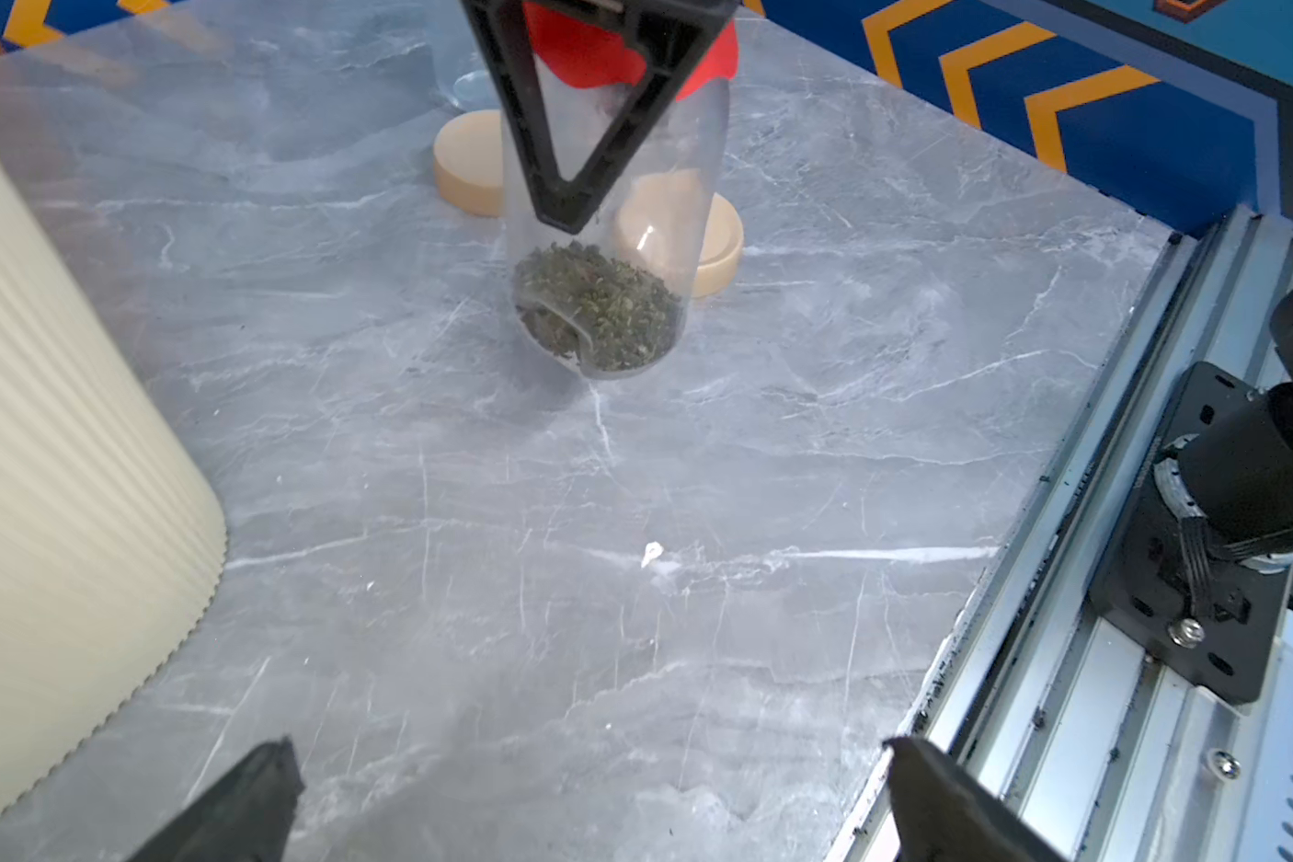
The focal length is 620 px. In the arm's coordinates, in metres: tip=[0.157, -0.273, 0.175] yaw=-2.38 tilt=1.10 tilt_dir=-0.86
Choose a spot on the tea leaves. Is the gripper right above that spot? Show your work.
Tea leaves: pixel (598, 316)
Spot straight below the gripper: (553, 849)
Gap right in the picture: about 0.007 m
Gap up in the picture: about 0.158 m
Picture right, in the arm's axes = (cos(yaw), sin(yaw)) = (cos(-2.38), sin(-2.38)) = (-0.724, -0.690)
Picture up, in the arm's axes = (-sin(yaw), cos(yaw)) = (0.690, -0.724)
Move = gap right * picture right + gap up * picture up = 0.007 * (-0.724, -0.690) + 0.158 * (0.690, -0.724) = (0.104, -0.119) m
Goal = tip + move = (0.157, -0.273) + (0.104, -0.119) = (0.261, -0.392) m
Distance to move = sqrt(0.104^2 + (-0.119)^2) = 0.158 m
Lined up (within 0.02 m)? 0.158 >= 0.02, so no
